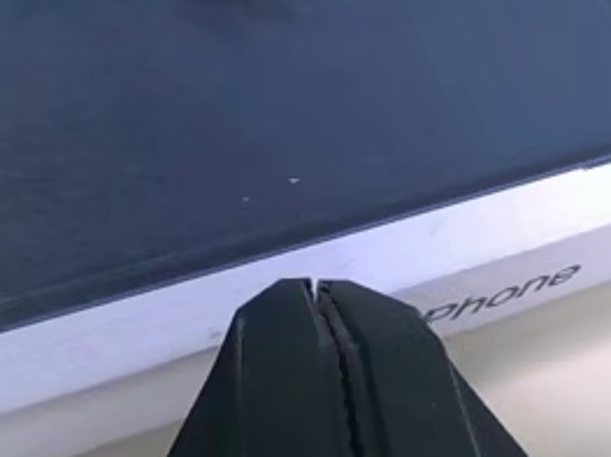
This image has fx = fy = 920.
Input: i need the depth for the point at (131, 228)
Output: I'd say 10.6 cm.
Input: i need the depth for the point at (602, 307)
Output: I'd say 14.8 cm.
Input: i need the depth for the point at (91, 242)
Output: I'd say 10.4 cm.
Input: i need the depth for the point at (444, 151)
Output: I'd say 12.2 cm.
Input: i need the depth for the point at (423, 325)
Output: I'd say 8.5 cm.
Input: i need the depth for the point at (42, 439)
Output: I'd say 10.7 cm.
